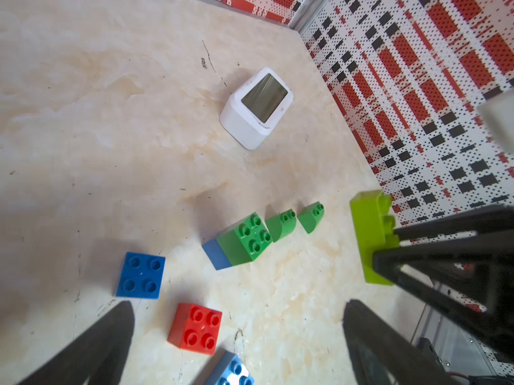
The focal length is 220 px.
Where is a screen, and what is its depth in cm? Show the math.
Position in the image: (254, 108)
Edges: (254, 86), (276, 108)
Span in pixels = sqrt((276 - 254)^2 + (108 - 86)^2) = 31 px
True span: about 4.6 cm
Distance = focal length * true span / span in pixels = 220 * 4.6 / 31 = 32.6 cm
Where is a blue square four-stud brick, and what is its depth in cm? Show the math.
Position in the image: (142, 275)
Edges: (121, 273), (161, 280)
Span in pixels = sqrt((161 - 121)^2 + (280 - 273)^2) = 41 px
True span: about 3.2 cm
Distance = focal length * true span / span in pixels = 220 * 3.2 / 41 = 17.2 cm
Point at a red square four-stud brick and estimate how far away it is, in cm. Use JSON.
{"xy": [195, 328], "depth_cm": 18.2}
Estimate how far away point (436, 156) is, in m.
0.483
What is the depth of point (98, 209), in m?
0.210
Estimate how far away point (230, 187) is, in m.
0.301
